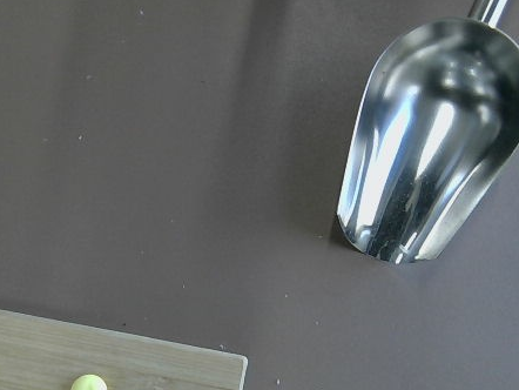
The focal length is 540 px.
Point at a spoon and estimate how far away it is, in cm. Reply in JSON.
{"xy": [446, 109], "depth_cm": 33.5}
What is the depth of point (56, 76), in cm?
36.9
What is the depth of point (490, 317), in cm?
34.5
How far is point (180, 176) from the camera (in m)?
0.360
